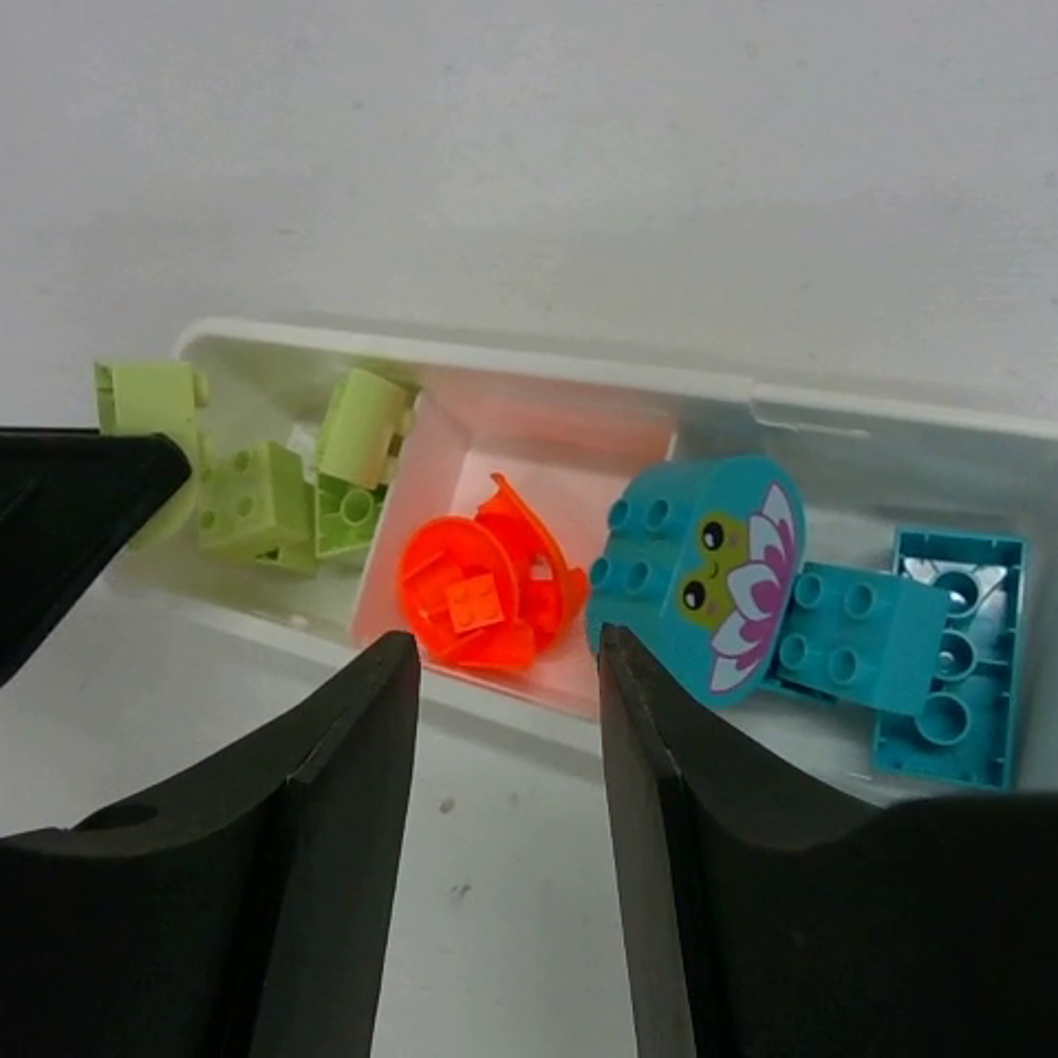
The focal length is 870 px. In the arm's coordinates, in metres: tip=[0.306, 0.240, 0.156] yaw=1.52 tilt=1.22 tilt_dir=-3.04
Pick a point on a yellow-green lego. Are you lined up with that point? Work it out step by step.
Yellow-green lego: pixel (369, 408)
Spot straight below the gripper: (689, 722)
Gap right in the image ~ -0.084 m
Gap up in the image ~ 0.098 m
Image right, in the arm's axes = (cos(yaw), sin(yaw)) = (cos(1.52), sin(1.52)) = (0.051, 0.999)
Image up, in the arm's axes = (-sin(yaw), cos(yaw)) = (-0.999, 0.051)
Move = gap right * image right + gap up * image up = -0.084 * (0.051, 0.999) + 0.098 * (-0.999, 0.051) = (-0.102, -0.079) m
New position = tip + move = (0.306, 0.240) + (-0.102, -0.079) = (0.204, 0.161) m
Length of the move = sqrt((-0.102)**2 + (-0.079)**2) = 0.129 m
Lined up (within 0.02 m)? 0.129 >= 0.02, so no
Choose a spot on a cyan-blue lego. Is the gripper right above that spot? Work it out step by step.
Cyan-blue lego: pixel (957, 739)
Spot straight below the gripper: (689, 722)
Gap right in the image ~ 0.072 m
Gap up in the image ~ -0.010 m
Image right, in the arm's axes = (cos(yaw), sin(yaw)) = (cos(1.52), sin(1.52)) = (0.051, 0.999)
Image up, in the arm's axes = (-sin(yaw), cos(yaw)) = (-0.999, 0.051)
Move = gap right * image right + gap up * image up = 0.072 * (0.051, 0.999) + (-0.010) * (-0.999, 0.051) = (0.014, 0.071) m
New position = tip + move = (0.306, 0.240) + (0.014, 0.071) = (0.320, 0.311) m
Length of the move = sqrt(0.014**2 + 0.071**2) = 0.072 m
Lined up (within 0.02 m)? 0.072 >= 0.02, so no
